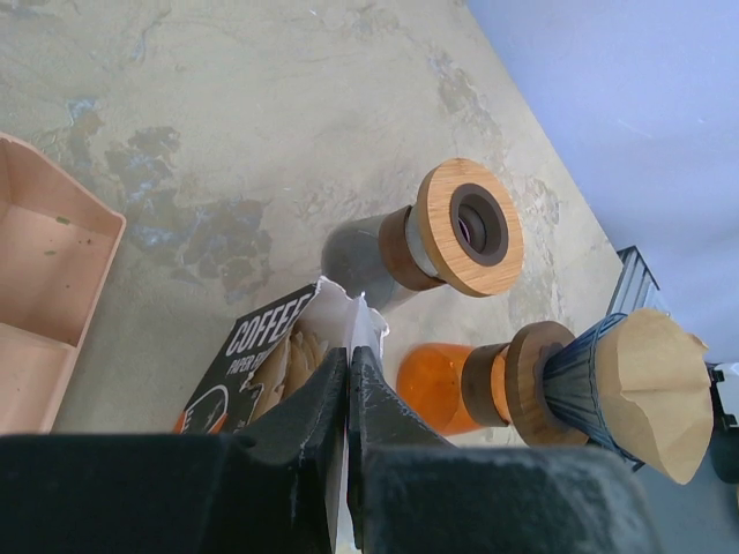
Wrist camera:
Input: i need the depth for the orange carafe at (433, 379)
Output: About 0.392 meters.
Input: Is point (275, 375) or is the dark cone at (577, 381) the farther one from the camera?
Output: The dark cone at (577, 381).
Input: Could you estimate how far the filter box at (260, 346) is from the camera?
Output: About 0.257 meters.
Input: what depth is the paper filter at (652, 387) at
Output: About 0.258 meters.
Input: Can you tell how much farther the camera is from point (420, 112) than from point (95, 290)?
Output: About 0.255 meters.
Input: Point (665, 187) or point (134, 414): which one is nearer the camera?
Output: Point (134, 414).
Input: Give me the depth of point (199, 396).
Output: About 0.300 meters.
